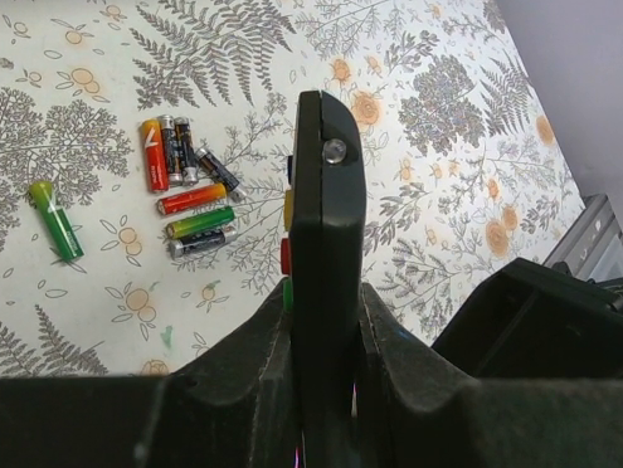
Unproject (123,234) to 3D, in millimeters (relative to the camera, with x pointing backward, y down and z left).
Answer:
(-282, 0, 105)

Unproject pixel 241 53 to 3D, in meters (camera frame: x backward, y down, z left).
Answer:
(-0.359, -0.131, 0.051)

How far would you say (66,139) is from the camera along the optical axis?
0.902ft

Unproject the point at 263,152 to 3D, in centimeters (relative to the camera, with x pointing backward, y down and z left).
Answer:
(-35.3, -5.8, 3.4)

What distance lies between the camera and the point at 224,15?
0.357 meters

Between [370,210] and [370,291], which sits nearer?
[370,291]

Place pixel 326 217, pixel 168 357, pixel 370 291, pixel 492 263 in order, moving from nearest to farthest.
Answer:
pixel 326 217
pixel 370 291
pixel 168 357
pixel 492 263

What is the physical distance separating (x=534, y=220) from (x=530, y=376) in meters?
0.458

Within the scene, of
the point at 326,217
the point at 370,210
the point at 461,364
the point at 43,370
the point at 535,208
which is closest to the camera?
the point at 326,217

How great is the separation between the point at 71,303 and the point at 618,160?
689 millimetres

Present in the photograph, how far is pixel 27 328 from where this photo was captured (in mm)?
245

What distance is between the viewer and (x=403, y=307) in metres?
0.404

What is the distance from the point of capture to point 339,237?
0.081 metres

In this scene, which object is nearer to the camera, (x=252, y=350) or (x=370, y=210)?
(x=252, y=350)

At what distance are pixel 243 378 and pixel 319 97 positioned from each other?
0.063 m

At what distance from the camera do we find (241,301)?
31.7cm

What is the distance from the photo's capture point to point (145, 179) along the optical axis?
0.297 metres

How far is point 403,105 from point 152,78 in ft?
0.783

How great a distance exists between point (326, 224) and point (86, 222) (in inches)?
9.03

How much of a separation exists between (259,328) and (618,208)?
73.9cm

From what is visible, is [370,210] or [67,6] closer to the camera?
[67,6]

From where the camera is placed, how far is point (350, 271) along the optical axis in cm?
8.7

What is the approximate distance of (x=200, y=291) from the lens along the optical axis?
303mm
